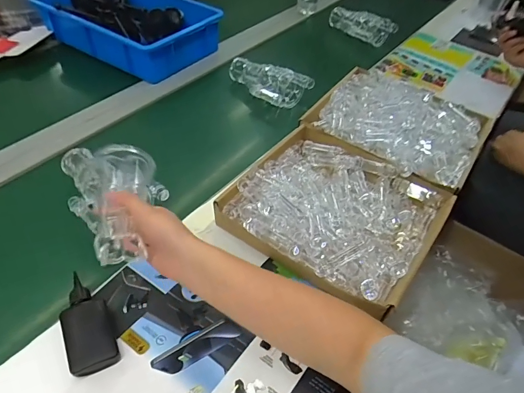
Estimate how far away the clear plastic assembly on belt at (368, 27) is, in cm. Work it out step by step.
Edges: (331, 10), (389, 35)
Real size ≈ 19.5 cm
Size in the image = √((389 − 331)² + (35 − 10)²) = 63 px
Focal length ≈ 360 px
Distance from the camera = focal length × real size ÷ size in the image = 360 × 19.5 ÷ 63 = 111.4 cm
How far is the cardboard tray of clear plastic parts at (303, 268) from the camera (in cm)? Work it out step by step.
Edges: (224, 189), (409, 286)
Real size ≈ 34.0 cm
Size in the image = √((409 − 224)² + (286 − 189)²) = 209 px
Distance from the camera = focal length × real size ÷ size in the image = 360 × 34.0 ÷ 209 = 58.6 cm
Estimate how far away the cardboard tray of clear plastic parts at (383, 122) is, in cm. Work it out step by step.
Edges: (331, 89), (474, 156)
Real size ≈ 32.3 cm
Size in the image = √((474 − 331)² + (156 − 89)²) = 158 px
Distance from the camera = focal length × real size ÷ size in the image = 360 × 32.3 ÷ 158 = 73.6 cm
